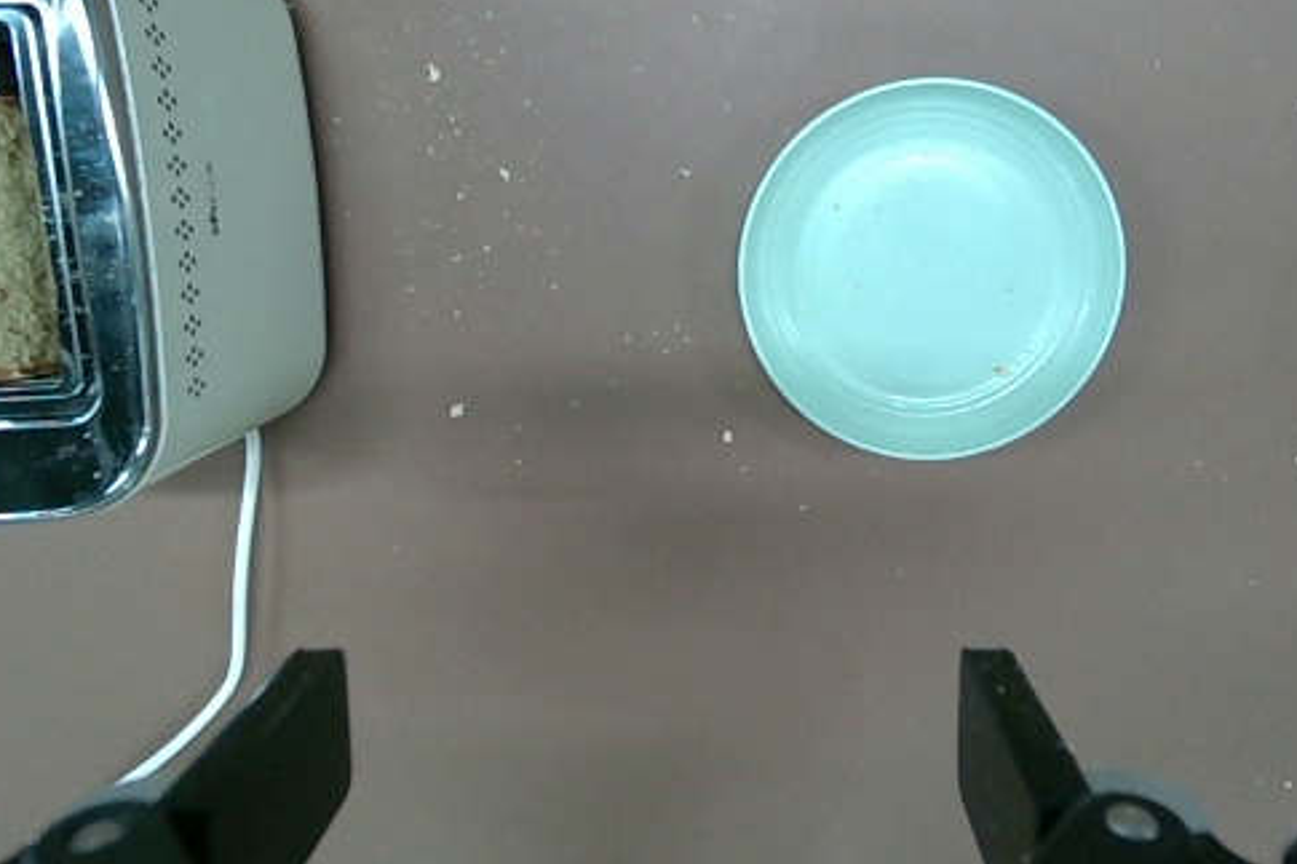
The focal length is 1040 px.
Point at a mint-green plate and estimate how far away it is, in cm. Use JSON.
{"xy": [931, 255], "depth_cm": 54.8}
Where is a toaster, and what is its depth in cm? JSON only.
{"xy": [140, 46], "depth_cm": 40.2}
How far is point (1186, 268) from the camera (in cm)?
54.8
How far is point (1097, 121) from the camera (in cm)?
54.1
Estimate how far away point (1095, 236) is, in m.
0.535
